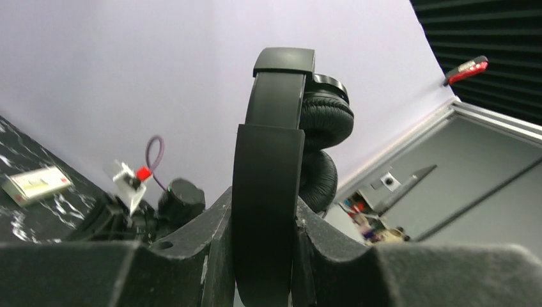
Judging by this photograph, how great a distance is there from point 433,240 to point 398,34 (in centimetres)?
256.0

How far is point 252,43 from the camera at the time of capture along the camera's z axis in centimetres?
68.5

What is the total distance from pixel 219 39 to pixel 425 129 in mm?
638

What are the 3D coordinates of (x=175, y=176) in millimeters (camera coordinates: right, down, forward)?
(-274, 62, 835)

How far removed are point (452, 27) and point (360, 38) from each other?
254.0cm

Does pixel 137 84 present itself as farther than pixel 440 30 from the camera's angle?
No

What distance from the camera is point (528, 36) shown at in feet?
6.607

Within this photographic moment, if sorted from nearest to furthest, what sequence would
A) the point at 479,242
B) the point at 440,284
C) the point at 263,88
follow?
the point at 440,284, the point at 263,88, the point at 479,242

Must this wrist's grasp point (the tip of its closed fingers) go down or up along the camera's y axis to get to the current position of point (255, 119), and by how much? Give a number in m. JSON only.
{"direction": "up", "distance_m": 0.033}

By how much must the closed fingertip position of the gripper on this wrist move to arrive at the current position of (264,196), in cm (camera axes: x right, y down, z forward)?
(0.2, -0.1, -3.7)

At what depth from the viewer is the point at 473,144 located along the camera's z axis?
9.796 ft

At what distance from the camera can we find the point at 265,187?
0.367ft

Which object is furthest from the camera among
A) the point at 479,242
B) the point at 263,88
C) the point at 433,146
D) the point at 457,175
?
the point at 433,146

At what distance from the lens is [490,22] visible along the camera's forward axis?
2.197m

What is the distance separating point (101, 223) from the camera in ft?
1.324

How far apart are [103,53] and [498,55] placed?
2937mm

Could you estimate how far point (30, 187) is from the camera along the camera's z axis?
59.1 centimetres

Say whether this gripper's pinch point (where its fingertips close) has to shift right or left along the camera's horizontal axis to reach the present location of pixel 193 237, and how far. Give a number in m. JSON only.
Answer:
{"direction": "left", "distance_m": 0.020}

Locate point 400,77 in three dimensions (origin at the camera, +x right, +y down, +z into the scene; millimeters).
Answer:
(372, -219, 760)

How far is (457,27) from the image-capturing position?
2495mm

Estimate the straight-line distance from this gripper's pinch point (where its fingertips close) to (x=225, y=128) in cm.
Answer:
65.3

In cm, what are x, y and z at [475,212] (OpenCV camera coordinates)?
(196.4, 52.8, 255.3)

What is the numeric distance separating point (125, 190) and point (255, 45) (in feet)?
1.528

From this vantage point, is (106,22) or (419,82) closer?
(106,22)

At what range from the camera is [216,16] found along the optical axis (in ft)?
2.146

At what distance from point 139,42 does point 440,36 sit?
3.063 m
